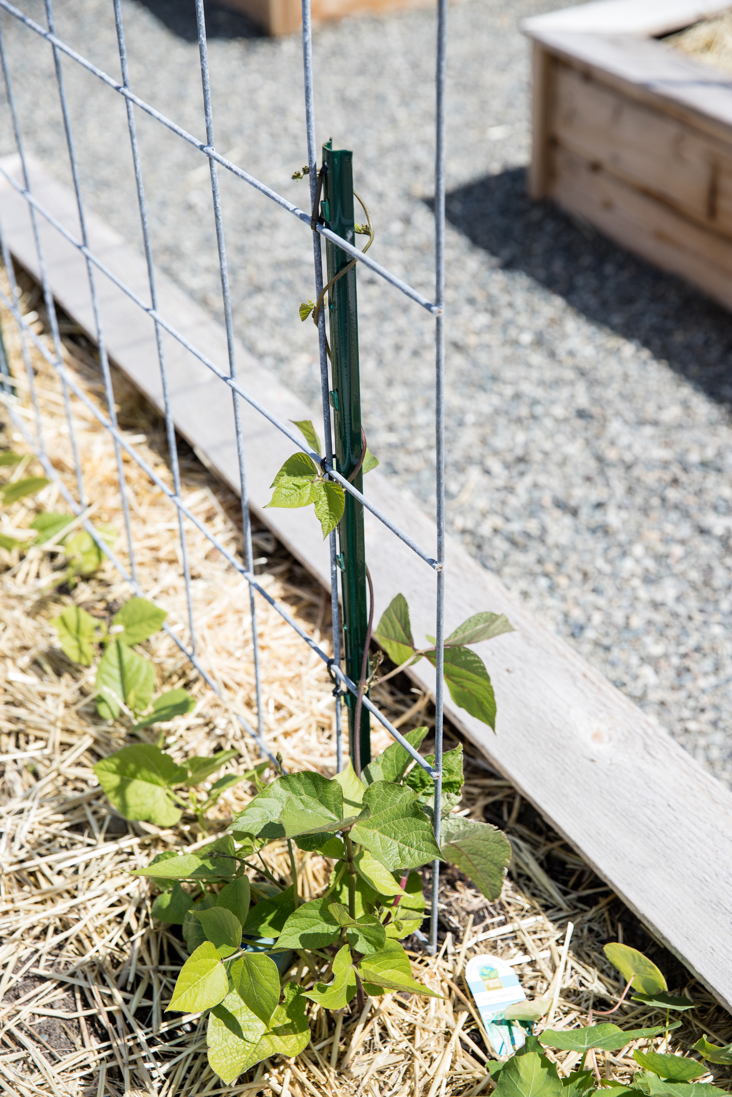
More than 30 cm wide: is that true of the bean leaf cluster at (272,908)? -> no
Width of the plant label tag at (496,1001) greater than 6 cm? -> no
